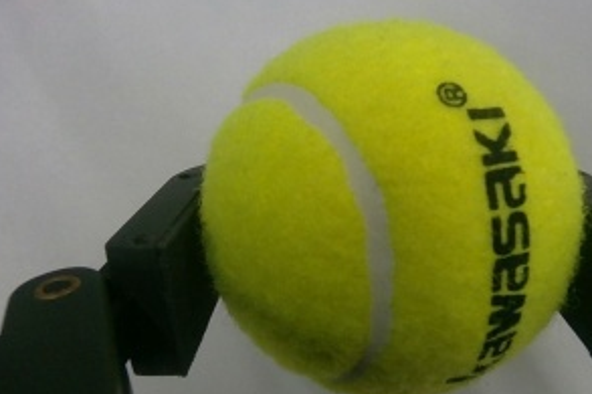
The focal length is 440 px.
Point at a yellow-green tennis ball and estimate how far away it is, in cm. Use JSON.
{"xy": [390, 213], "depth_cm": 6.0}
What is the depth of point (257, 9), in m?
0.162
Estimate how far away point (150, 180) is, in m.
0.158
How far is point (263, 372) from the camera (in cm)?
14.7
